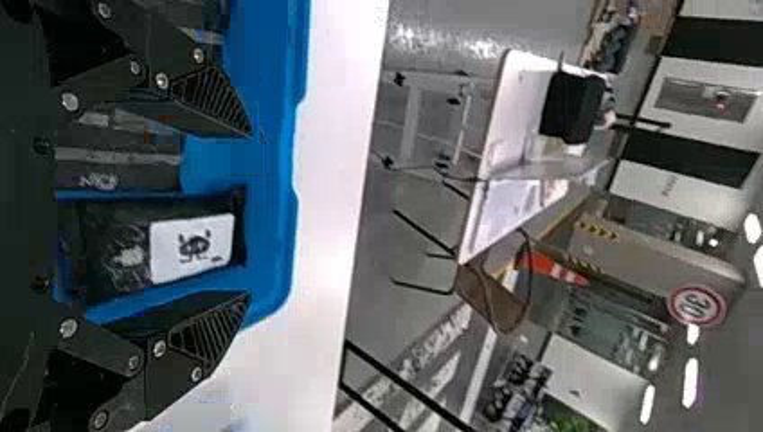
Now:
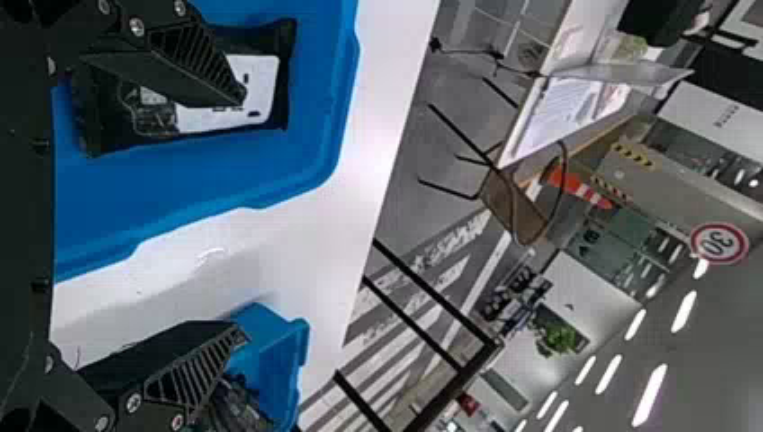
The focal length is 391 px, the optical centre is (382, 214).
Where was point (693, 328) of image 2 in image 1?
[704, 399]
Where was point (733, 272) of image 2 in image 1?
[724, 334]
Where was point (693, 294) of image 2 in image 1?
[694, 361]
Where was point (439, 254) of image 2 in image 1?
[428, 355]
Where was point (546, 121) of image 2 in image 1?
[495, 216]
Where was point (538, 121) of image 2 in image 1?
[488, 217]
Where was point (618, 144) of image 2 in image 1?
[581, 222]
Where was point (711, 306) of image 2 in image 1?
[715, 373]
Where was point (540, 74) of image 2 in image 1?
[479, 179]
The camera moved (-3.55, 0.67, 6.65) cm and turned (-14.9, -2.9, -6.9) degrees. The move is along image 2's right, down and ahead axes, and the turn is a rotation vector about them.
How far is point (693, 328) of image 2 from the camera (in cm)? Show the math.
In image 1: (704, 399)
Lens distortion: small
Without the rotation = (704, 399) rotated by (14.9, 2.9, 6.9) degrees = (688, 326)
Shift in x = 688 − 693 = -5 px, too small to triangulate
Depth ≈ 572.5 cm
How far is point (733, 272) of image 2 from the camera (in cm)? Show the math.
In image 1: (724, 334)
Lens distortion: small
Without the rotation = (724, 334) rotated by (14.9, 2.9, 6.9) degrees = (728, 272)
Shift in x = 728 − 733 = -5 px, too small to triangulate
Depth ≈ 603.6 cm
